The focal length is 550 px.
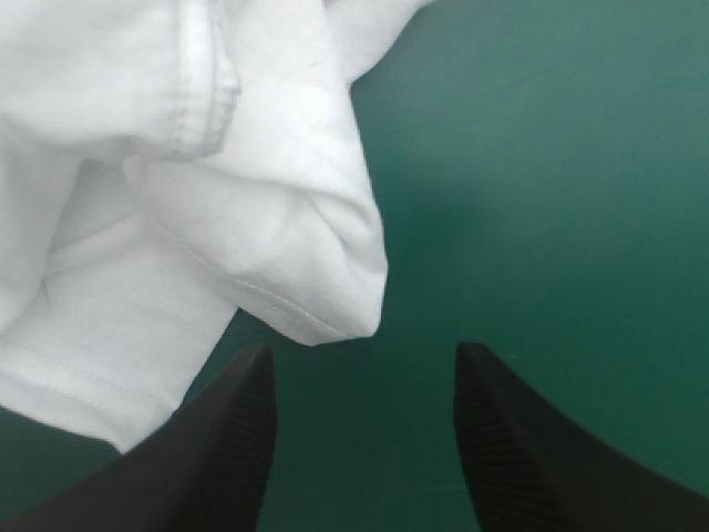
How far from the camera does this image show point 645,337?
182 mm

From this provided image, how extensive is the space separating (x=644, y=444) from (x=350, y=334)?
0.375 ft

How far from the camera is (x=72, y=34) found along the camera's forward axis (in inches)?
3.30

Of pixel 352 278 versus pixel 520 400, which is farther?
pixel 352 278

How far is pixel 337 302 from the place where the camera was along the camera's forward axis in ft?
0.499

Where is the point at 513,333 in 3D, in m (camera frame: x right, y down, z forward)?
(0.052, 0.030, 0.180)

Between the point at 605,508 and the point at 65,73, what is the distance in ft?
0.314

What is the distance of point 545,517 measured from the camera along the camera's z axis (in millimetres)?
69

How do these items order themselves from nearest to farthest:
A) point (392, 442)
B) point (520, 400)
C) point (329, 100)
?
point (520, 400)
point (329, 100)
point (392, 442)

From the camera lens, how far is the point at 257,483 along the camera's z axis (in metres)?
0.105

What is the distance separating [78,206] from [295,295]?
69 millimetres

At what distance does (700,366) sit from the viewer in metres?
0.185

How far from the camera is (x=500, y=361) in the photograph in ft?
0.351

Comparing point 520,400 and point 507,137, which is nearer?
point 520,400

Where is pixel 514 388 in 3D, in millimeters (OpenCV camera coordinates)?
(28, 26, 96)

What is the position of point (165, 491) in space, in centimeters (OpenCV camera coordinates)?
(-2.3, 3.1, 6.8)

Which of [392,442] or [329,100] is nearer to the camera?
[329,100]

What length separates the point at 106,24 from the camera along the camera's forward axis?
0.085 metres

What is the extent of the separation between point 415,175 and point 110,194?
90mm

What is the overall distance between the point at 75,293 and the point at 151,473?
11.3 centimetres

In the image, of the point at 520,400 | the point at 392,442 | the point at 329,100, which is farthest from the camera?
the point at 392,442

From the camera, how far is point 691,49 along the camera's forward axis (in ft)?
0.526

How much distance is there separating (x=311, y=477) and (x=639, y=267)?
129 mm
